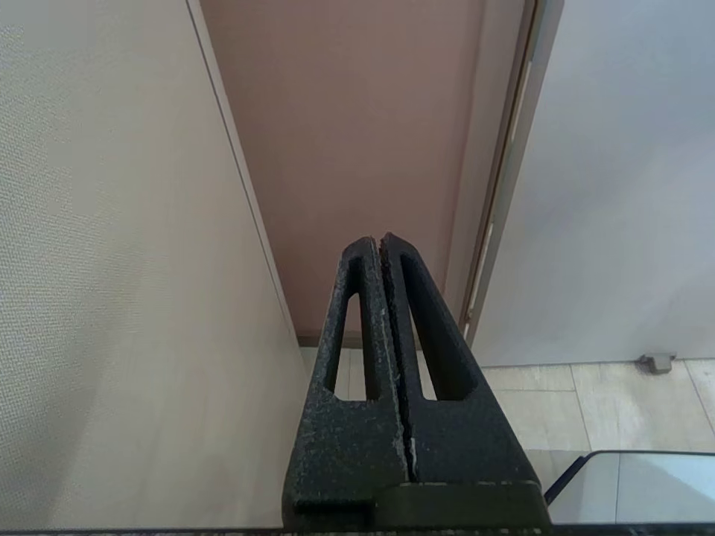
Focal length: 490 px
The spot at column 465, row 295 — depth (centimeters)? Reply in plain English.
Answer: From the viewpoint of this photo, the spot at column 465, row 295 is 71 centimeters away.
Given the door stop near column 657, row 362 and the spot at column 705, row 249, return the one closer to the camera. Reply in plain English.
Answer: Of the door stop near column 657, row 362 and the spot at column 705, row 249, the one in front from the camera's view is the spot at column 705, row 249.
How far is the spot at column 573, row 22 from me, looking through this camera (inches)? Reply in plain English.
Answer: The spot at column 573, row 22 appears at a camera distance of 16 inches.
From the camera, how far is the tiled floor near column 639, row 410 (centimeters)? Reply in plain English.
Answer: Looking through the camera, the tiled floor near column 639, row 410 is about 77 centimeters away.
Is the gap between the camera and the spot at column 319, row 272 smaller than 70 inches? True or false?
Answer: True
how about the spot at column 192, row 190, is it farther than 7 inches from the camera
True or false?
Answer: True
